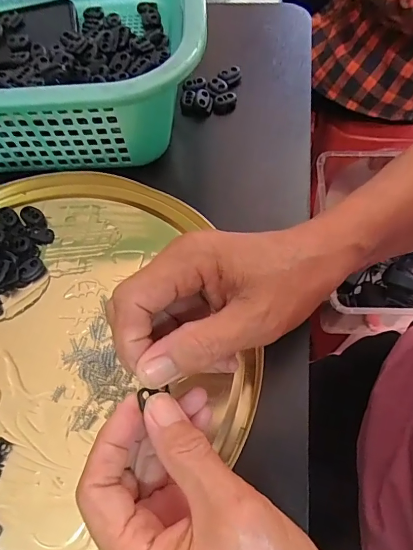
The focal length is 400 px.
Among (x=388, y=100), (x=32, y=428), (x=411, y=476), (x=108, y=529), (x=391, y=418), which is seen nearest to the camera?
(x=108, y=529)

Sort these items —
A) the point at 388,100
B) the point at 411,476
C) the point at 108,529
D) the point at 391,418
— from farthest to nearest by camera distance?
the point at 388,100
the point at 391,418
the point at 411,476
the point at 108,529

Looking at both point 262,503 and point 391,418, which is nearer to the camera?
point 262,503

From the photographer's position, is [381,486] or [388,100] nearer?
[381,486]

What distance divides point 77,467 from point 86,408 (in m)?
0.04

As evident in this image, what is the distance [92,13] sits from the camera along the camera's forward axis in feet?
1.48

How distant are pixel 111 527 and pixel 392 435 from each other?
263 mm

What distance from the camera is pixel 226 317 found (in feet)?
0.62

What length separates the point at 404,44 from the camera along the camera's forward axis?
27.40 inches

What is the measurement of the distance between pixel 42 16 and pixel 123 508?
18.32 inches

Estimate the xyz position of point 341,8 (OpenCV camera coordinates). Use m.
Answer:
(0.222, -0.442, 0.746)

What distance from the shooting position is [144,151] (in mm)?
345

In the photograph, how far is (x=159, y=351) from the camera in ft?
0.60

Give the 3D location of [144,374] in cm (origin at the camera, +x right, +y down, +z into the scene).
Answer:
(-2.9, 4.6, 18.0)

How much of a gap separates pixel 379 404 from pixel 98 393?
0.829 ft

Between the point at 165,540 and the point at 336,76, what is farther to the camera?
the point at 336,76

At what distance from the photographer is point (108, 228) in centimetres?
32.8

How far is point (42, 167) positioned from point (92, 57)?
123 millimetres

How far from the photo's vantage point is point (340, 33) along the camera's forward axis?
74.6 cm

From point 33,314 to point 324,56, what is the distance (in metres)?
0.71

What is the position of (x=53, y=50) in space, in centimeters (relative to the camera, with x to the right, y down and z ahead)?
(-14.5, -20.9, 39.5)

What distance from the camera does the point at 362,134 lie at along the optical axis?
0.86 m

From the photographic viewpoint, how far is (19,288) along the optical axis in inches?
11.99
